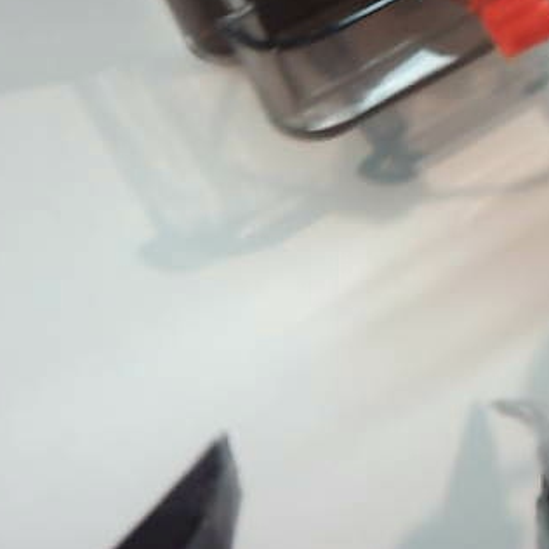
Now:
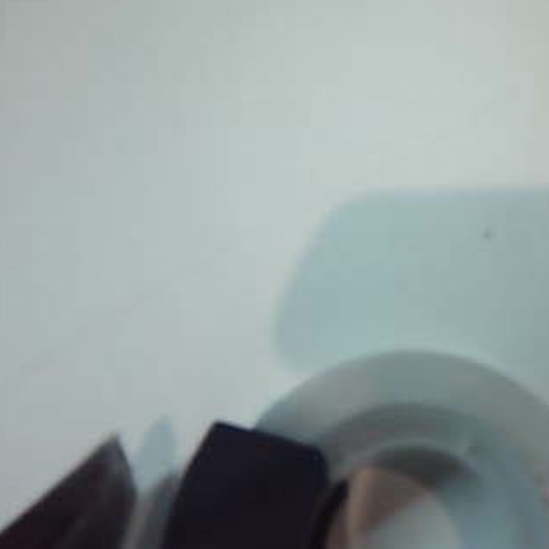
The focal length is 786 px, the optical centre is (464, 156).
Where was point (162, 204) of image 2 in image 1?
out of view
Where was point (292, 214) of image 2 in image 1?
out of view
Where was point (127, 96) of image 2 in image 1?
out of view
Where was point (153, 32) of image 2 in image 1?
out of view
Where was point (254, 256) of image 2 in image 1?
out of view
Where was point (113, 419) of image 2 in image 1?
out of view
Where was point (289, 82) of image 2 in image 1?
out of view
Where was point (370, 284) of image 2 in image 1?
out of view
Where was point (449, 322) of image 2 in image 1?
out of view
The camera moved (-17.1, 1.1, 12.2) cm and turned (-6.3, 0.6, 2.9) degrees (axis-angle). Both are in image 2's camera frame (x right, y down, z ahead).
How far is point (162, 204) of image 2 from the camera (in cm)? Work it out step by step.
Match in image 1: out of view, so can't triangulate
Depth by eye ≈ 12.9 cm
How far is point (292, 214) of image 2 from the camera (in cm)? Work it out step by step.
Match in image 1: out of view, so can't triangulate
Depth by eye ≈ 12.8 cm
